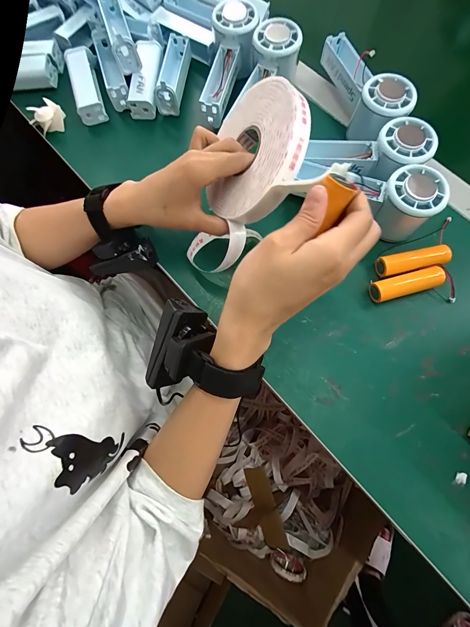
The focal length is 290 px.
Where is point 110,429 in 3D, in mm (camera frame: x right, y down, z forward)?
(-97, 90, 223)

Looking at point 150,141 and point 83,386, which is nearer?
point 83,386

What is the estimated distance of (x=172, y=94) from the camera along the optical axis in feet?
1.178

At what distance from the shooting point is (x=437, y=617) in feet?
2.649

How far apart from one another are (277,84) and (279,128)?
4.1 centimetres

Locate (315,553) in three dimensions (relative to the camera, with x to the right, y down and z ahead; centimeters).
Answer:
(18.6, 55.7, 66.6)

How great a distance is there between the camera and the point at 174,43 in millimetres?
391

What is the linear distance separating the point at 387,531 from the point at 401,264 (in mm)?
936

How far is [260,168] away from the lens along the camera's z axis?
0.237 meters

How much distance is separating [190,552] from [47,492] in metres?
0.159

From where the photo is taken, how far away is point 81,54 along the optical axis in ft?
1.268

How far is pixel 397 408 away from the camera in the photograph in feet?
0.922

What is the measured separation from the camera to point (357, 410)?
281mm

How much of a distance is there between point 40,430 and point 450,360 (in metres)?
0.363

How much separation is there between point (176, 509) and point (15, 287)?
0.714 feet

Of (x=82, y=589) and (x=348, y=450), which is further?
(x=348, y=450)

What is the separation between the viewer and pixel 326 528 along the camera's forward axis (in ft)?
2.300

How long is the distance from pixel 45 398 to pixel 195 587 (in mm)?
916

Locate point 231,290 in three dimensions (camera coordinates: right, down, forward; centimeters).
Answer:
(-0.2, -1.6, 19.1)

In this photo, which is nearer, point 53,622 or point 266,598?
point 53,622

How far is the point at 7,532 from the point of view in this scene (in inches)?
5.30

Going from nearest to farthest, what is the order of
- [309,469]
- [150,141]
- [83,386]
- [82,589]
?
[82,589] → [83,386] → [150,141] → [309,469]

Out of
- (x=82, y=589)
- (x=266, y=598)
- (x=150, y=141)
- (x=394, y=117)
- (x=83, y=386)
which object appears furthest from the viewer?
(x=266, y=598)
